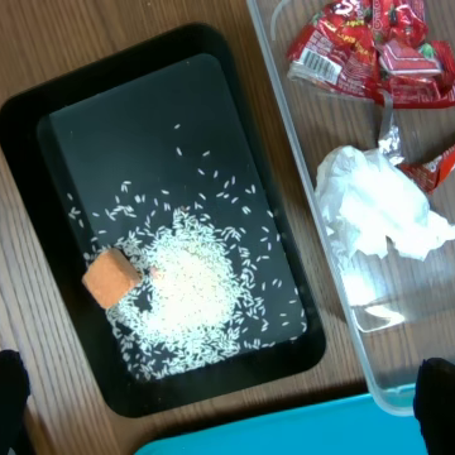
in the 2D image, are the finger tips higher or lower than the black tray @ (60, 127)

Lower

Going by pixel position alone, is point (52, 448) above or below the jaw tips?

Below

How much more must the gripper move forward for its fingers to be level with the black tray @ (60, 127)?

27.1 centimetres

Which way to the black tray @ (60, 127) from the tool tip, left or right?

Left

